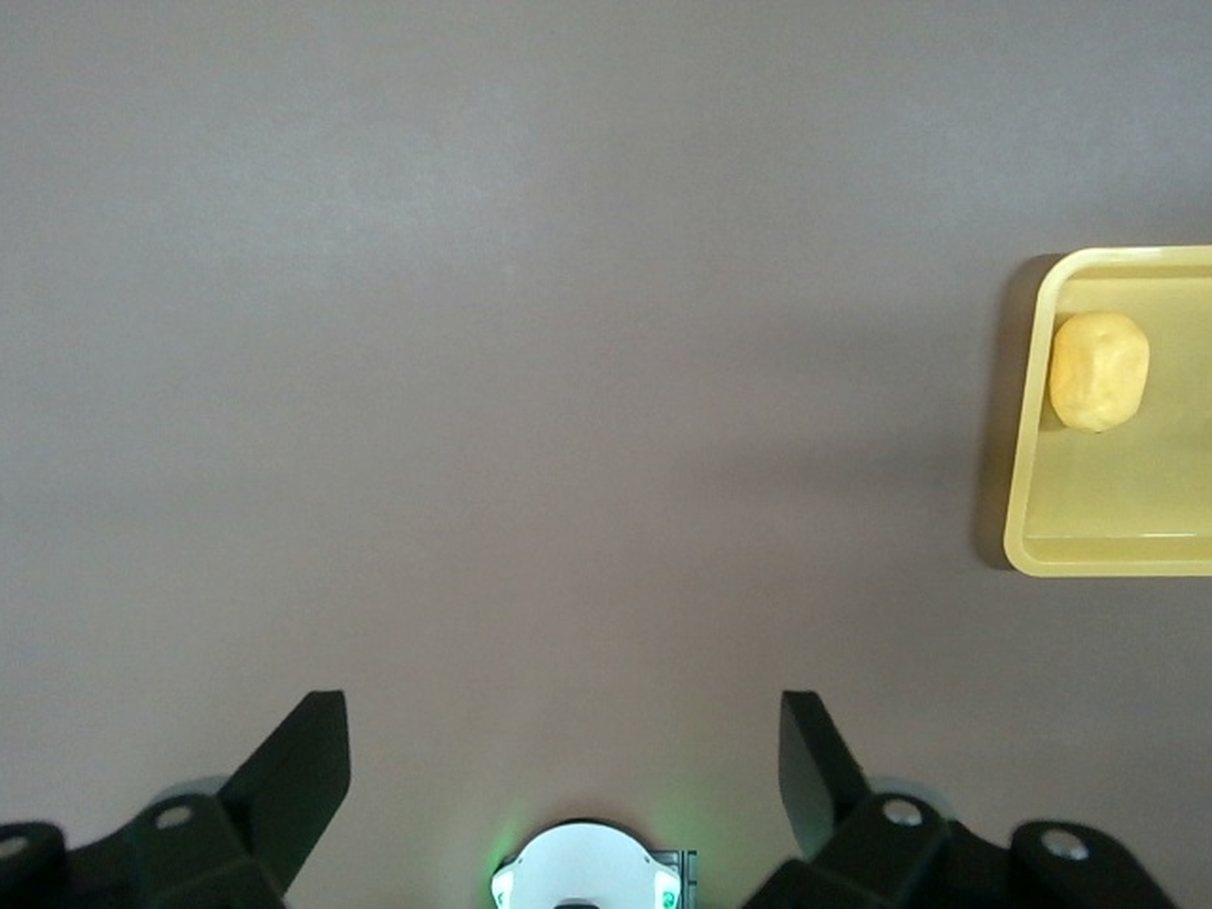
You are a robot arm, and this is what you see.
[request] How long is the lumpy yellow potato?
[a] 0.051 m [b] 0.088 m
[reply] b
